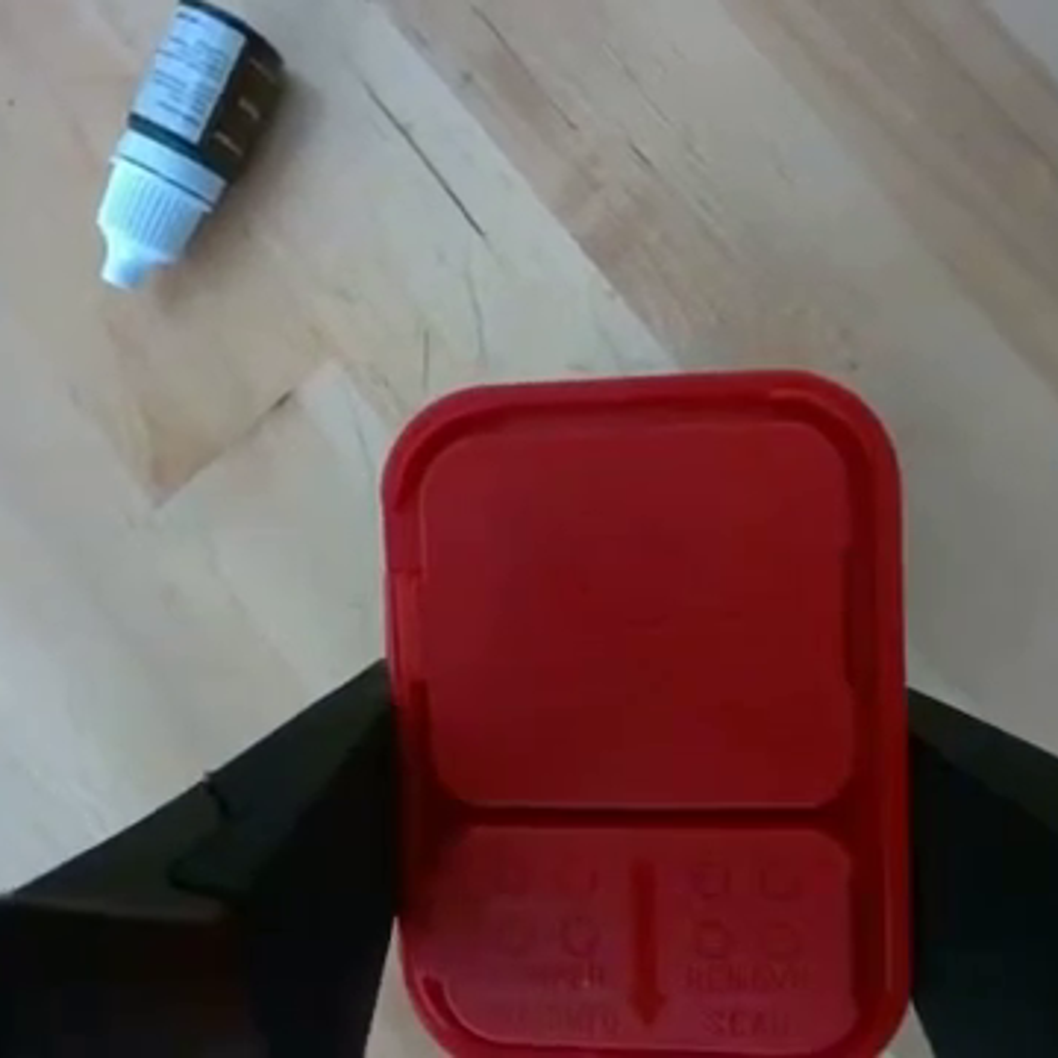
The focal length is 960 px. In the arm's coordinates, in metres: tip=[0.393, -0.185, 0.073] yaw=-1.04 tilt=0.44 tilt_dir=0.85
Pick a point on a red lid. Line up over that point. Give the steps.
Red lid: pixel (642, 636)
Going straight down, the gripper lands at: (628, 704)
Error right in the picture ≈ 0.003 m
Error up in the picture ≈ 0.009 m
Picture right, in the arm's axes = (cos(yaw), sin(yaw)) = (cos(-1.04), sin(-1.04)) = (0.506, -0.862)
Picture up, in the arm's axes = (-sin(yaw), cos(yaw)) = (0.862, 0.506)
Move = error right × picture right + error up × picture up = 0.003 × (0.506, -0.862) + 0.009 × (0.862, 0.506) = (0.009, 0.002) m
Target = tip + move = (0.393, -0.185) + (0.009, 0.002) = (0.402, -0.183) m
Length of the move = √(0.009² + 0.002²) = 0.009 m
Lined up before moving (within 0.02 m)? 0.009 < 0.02, so yes
